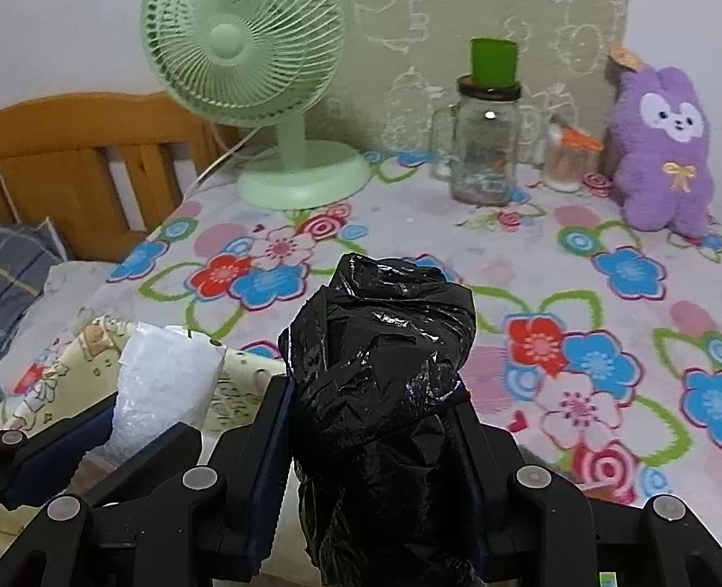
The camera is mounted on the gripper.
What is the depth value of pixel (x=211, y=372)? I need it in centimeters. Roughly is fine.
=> 15 cm.
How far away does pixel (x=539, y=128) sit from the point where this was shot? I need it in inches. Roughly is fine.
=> 23 in.
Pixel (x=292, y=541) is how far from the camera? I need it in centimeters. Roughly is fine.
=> 19 cm.
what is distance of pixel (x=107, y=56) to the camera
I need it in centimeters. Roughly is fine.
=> 63 cm.
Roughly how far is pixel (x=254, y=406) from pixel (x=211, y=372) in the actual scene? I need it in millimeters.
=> 88 mm.
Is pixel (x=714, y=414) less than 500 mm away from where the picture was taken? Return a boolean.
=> True
